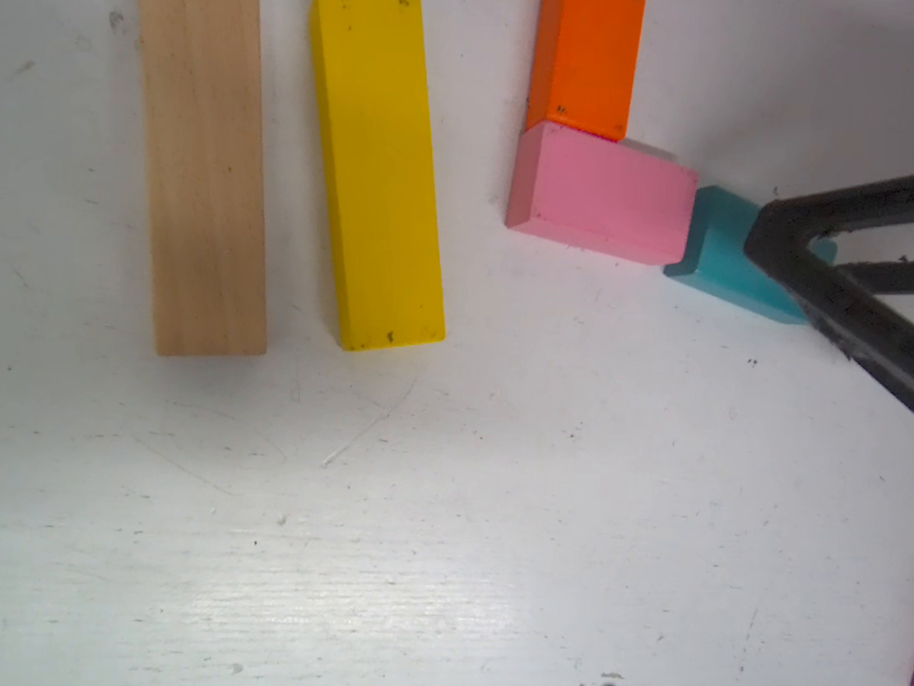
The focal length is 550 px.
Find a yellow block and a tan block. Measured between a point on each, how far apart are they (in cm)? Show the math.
Yellow block: pixel (376, 167), depth ≈ 15.3 cm
Tan block: pixel (207, 160), depth ≈ 14.3 cm
Offset in the image plane ≈ 4.4 cm
Depth offset = 15.3 − 14.3 = 1.0 cm
Straight-line distance = √(offset in the image plane² + depth offset²) = √(4.4² + 1.0²) = 4.5 cm
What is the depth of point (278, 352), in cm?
16.3
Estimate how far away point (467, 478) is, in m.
0.18
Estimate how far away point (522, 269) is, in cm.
17.9
